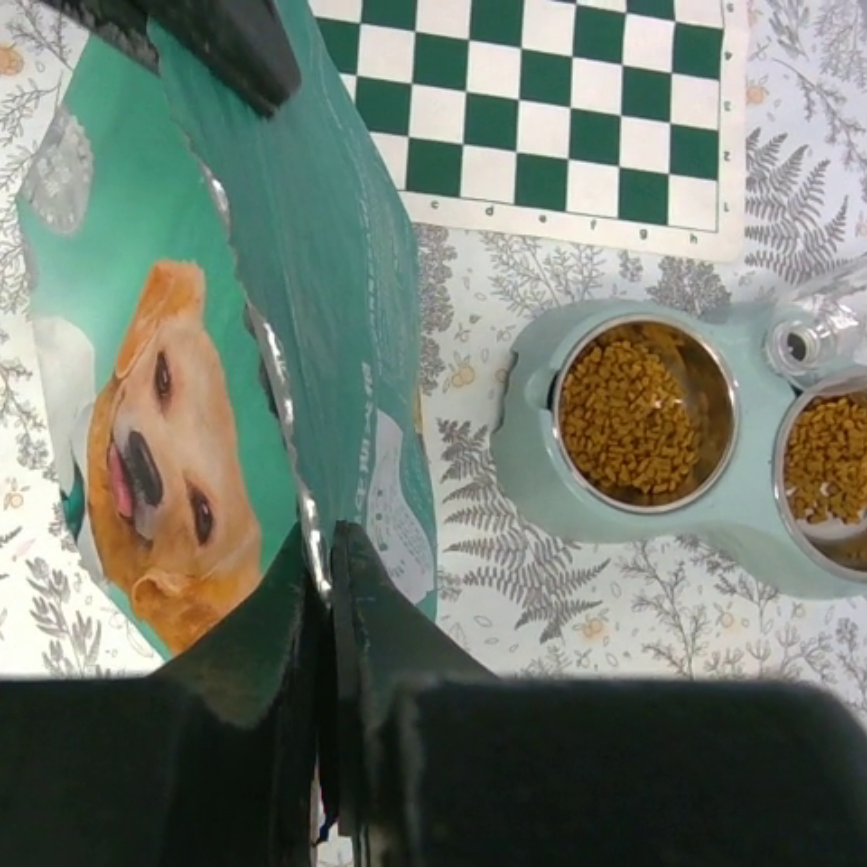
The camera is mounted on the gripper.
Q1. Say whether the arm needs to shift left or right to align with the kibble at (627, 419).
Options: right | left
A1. right

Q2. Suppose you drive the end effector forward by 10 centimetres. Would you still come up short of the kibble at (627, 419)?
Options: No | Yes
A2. Yes

